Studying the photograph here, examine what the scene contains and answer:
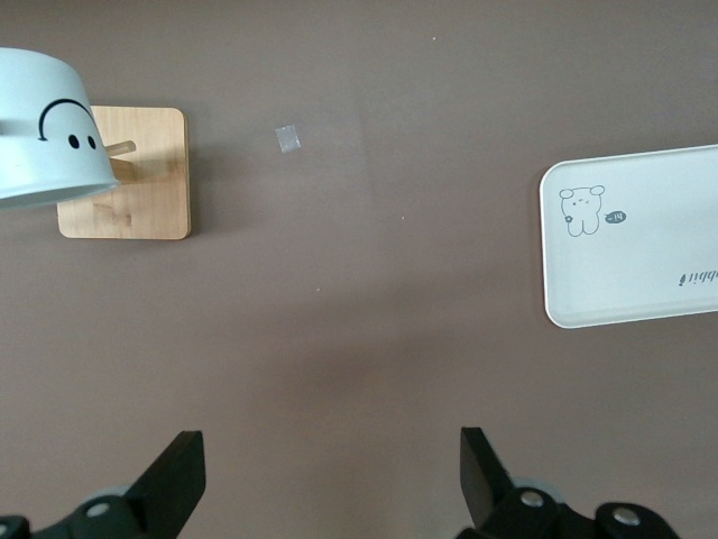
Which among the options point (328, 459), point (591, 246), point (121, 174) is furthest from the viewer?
point (328, 459)

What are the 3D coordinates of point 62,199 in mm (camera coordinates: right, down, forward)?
(-242, -60, 347)

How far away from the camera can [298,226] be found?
0.562 meters

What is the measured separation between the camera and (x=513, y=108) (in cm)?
54.4

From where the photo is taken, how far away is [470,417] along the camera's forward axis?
0.607 metres

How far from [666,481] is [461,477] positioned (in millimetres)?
673

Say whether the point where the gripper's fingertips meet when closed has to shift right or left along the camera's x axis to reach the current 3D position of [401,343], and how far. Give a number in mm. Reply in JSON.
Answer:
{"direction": "right", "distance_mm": 62}

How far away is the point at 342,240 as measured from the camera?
1.856 feet

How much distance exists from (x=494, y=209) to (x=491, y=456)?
47.7 cm

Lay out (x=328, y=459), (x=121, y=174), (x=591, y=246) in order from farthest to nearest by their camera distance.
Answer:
(x=328, y=459) → (x=591, y=246) → (x=121, y=174)

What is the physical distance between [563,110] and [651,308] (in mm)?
291

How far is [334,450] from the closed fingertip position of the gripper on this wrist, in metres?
0.485

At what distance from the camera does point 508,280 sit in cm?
57.8

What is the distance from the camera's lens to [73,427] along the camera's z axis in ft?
1.960

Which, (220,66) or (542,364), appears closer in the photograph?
(220,66)

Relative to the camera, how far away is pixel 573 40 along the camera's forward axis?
53.2cm

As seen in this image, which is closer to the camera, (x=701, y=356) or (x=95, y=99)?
(x=95, y=99)

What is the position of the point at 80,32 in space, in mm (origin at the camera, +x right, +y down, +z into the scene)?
(-340, -292, 519)

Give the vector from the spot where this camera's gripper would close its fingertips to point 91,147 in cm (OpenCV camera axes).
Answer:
(-17.9, -15.0, 13.5)

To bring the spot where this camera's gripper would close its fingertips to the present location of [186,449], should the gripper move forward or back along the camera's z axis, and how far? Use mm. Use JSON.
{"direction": "back", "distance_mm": 29}

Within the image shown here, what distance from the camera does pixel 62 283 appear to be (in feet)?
1.858

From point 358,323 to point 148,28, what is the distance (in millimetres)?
447

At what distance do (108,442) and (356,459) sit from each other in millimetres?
348

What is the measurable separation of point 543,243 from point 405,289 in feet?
0.625

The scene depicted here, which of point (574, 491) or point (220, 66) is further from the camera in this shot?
point (574, 491)

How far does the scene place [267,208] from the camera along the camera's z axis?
1.828 ft

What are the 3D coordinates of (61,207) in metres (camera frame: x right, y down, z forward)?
(-0.380, -0.084, 0.543)
